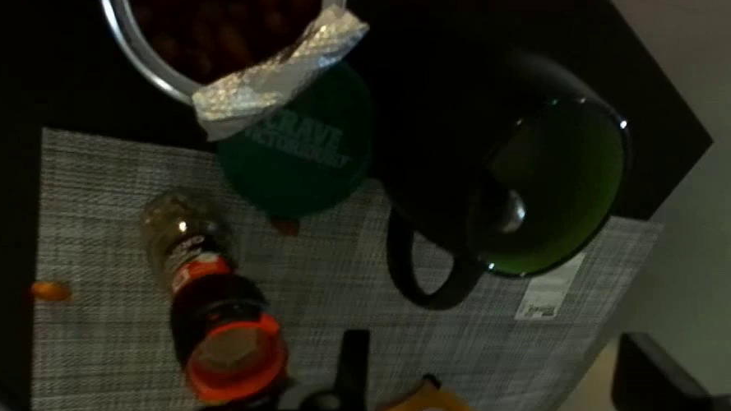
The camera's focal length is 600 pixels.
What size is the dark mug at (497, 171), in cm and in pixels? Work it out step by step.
Physical span ~ 11.4 cm
Edges: (384, 181), (628, 160)
Span in the image = sqrt((628 - 384)**2 + (181 - 160)**2) = 245 px
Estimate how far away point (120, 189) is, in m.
0.291
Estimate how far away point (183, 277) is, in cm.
24.9
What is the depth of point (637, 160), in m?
0.433
